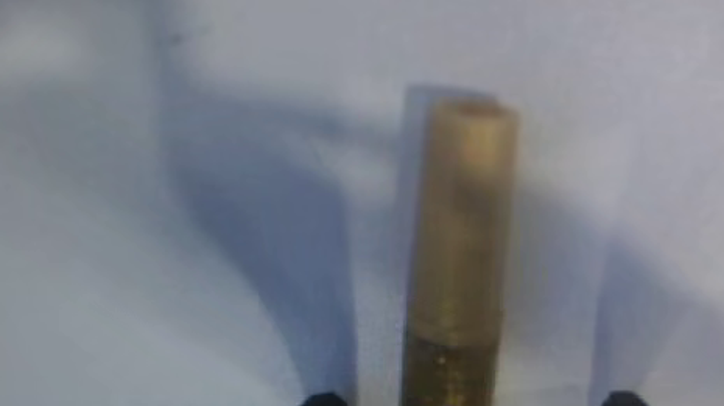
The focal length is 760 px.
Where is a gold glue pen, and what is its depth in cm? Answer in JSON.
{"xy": [469, 150], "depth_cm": 9.8}
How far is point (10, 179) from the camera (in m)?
0.103
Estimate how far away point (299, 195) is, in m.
0.106
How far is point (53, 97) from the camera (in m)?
0.099
